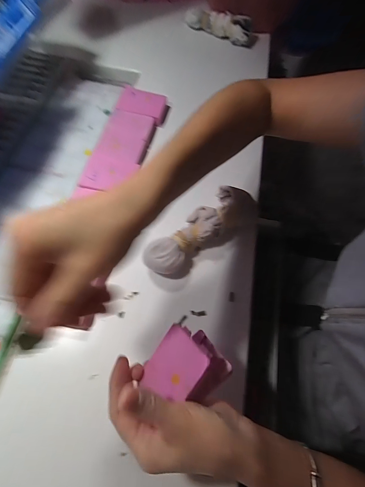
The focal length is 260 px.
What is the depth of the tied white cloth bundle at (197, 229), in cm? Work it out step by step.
Edges: (152, 272), (250, 194)
Real span ≈ 16.4 cm
Span in pixels = sqrt((250 - 152)^2 + (272 - 194)^2) = 125 px
Depth = focal length * real span / span in pixels = 260 * 16.4 / 125 = 34.1 cm
